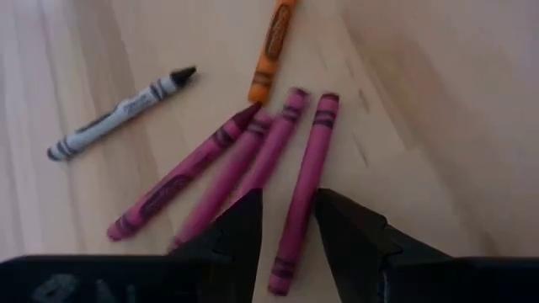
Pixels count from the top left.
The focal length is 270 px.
Q: Which direction in the image, down or up, should the magenta crayon seen at (195, 163) be moved toward the orange stub?
A: up
Q: Taking the grey-white crayon seen at (169, 84) as reference, does the orange stub lie to the right or left of it in the picture?
A: right
Q: Give the sideways direction in the photo in which the pink crayon seen at (200, 217) must be moved to align with the gripper.
A: right
